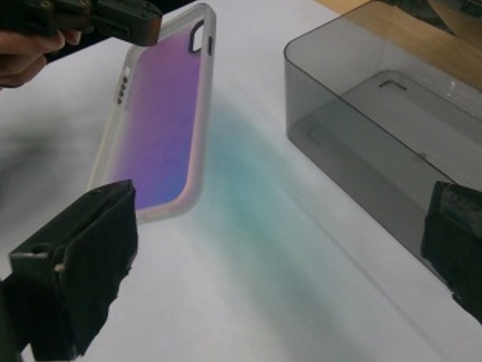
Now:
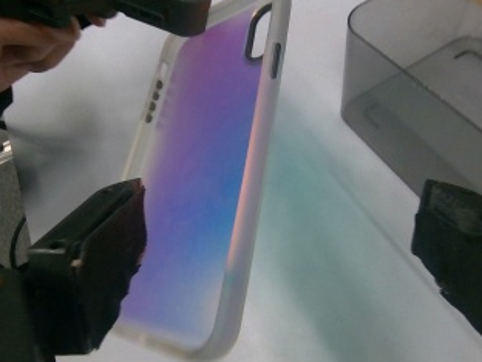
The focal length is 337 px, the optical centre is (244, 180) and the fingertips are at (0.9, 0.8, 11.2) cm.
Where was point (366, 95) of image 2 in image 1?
[309, 117]
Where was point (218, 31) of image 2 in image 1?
[167, 42]
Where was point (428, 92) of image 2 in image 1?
[360, 114]
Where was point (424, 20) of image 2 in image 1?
[350, 55]
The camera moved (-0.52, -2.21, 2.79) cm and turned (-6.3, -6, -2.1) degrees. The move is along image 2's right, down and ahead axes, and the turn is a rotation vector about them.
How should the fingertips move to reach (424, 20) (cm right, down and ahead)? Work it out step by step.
Match in image 1: (350, 55)
Lens distortion: small
Without the rotation = (350, 55) rotated by (6.3, 6, 2.1) degrees = (402, 10)
Parallax in x = 402 - 424 = -22 px
Pixels from centre = 402 - 244 = 158 px
Depth = (focal length × move right - pixels from centre × move ahead) / parallax = (337 × (-0.52) - 158 × 2.79) / (-22) = (-175.24 - 440.82) / (-22) = -616.06 / (-22) = 28.0 cm
Right of the camera ≈ 15.1 cm
Down from the camera ≈ -13.4 cm
Offset = (right, down, depth) - fingertips = (15.1, -13.4, 28.0) - (0.9, 0.8, 11.2) = (14.2, -14.2, 16.8) cm
Between the fingers? no
